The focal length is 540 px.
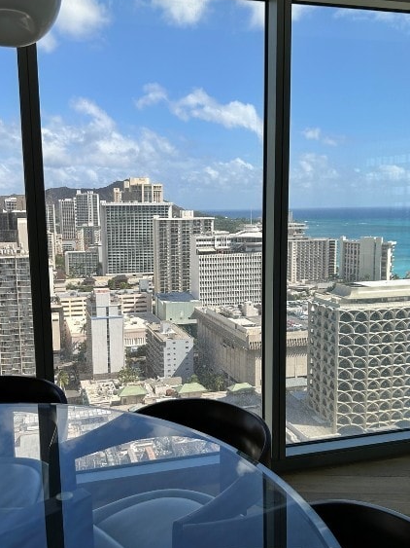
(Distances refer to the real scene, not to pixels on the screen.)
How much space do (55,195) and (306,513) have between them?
1.88 metres

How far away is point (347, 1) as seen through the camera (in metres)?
2.89

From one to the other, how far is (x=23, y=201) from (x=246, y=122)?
3.96 ft

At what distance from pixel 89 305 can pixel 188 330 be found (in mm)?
547

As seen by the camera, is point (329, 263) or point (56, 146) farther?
point (329, 263)

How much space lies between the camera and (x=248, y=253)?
2.97 metres

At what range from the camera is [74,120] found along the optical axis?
2.59 meters

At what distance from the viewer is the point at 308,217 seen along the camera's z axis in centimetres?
300

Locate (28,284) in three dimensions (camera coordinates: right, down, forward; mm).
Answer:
(-847, 52, 2569)

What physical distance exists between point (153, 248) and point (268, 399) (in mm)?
1054

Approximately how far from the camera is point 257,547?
1.24 m

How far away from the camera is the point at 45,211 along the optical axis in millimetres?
2556

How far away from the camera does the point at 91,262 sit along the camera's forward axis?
8.82 feet

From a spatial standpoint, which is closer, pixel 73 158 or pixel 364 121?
pixel 73 158

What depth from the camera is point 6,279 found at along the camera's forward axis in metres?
2.55

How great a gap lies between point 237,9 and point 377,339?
200 cm

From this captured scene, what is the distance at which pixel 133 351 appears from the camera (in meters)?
2.81

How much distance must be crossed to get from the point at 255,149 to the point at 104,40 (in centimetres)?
92

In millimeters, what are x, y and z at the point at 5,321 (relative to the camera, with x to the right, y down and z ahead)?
(-961, 229, 2564)

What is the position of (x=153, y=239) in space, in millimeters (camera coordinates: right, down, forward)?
(-264, -174, 2794)
